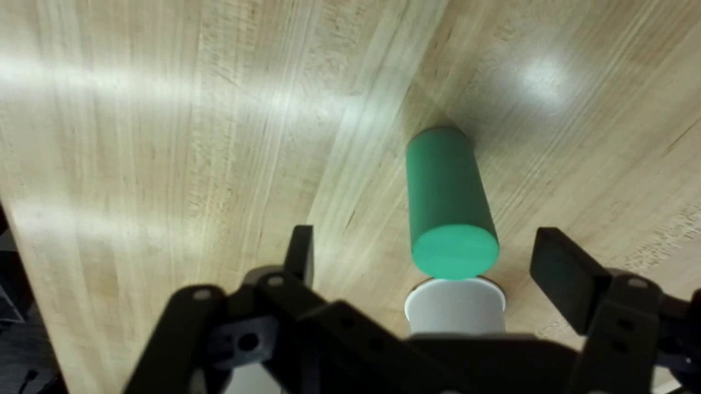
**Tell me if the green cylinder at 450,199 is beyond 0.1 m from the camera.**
Yes

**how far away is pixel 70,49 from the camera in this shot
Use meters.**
0.216 m

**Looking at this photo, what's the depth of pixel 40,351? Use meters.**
2.338 m

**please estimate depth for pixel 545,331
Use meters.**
0.351 m

